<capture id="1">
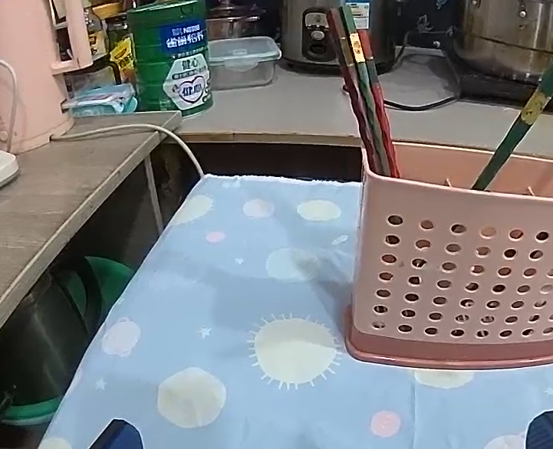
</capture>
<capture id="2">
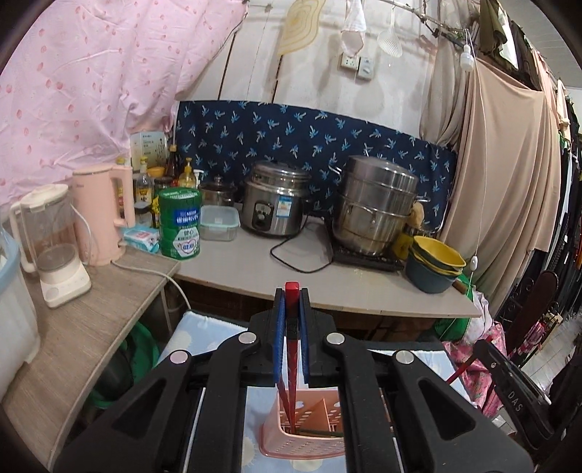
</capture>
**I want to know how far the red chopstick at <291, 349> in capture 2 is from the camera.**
4.6in.

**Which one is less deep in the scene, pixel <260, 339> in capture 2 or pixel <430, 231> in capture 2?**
Pixel <260, 339> in capture 2.

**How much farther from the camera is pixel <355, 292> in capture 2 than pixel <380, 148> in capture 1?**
13.0in.

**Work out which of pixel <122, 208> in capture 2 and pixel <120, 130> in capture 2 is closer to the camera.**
Pixel <122, 208> in capture 2.

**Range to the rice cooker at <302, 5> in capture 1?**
33.4in.

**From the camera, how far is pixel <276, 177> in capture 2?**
29.7in.

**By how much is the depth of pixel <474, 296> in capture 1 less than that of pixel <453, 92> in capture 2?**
18.0in.

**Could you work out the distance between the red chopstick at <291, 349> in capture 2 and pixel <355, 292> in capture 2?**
21.6in.

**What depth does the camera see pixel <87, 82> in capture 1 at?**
33.2in.

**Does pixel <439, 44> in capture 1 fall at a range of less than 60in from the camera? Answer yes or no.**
Yes.

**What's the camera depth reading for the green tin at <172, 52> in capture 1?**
26.8in.

